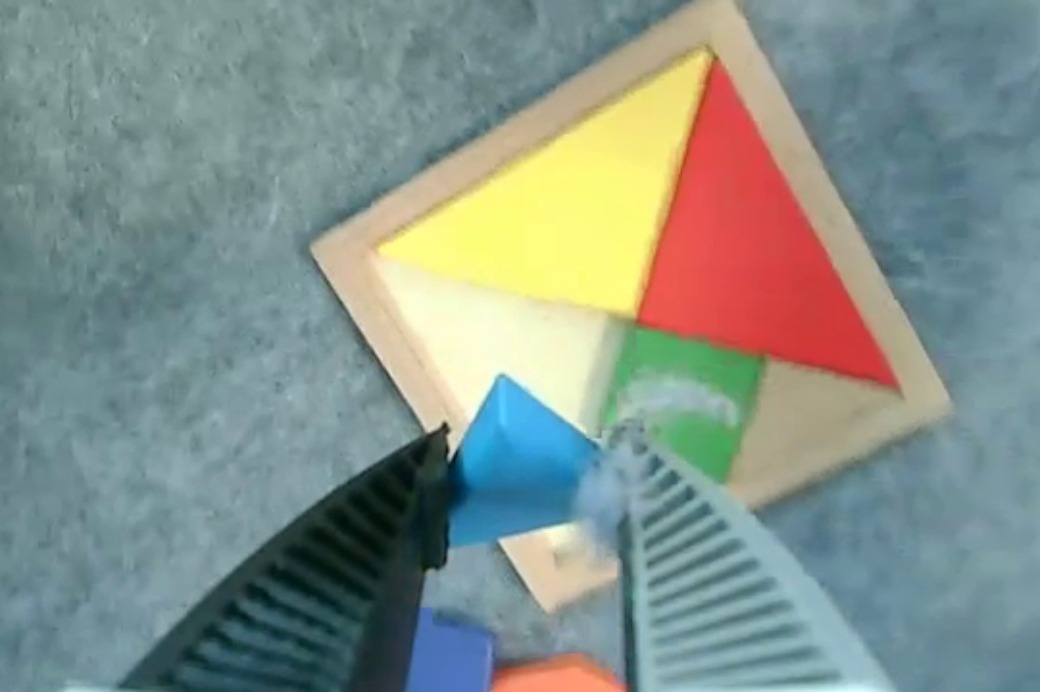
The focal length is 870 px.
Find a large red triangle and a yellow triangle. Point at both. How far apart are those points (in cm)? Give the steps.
Large red triangle: at (744, 277), depth ≈ 21.6 cm
Yellow triangle: at (564, 225), depth ≈ 21.8 cm
Difference in the image plane ≈ 4.7 cm
Depth difference = 21.8 - 21.6 = 0.2 cm
Total distance = sqrt(difference in the image plane^2 + depth difference^2) = sqrt(4.7^2 + 0.2^2) = 4.7 cm
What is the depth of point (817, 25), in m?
0.21
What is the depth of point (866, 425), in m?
0.22
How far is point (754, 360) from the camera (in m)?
0.22
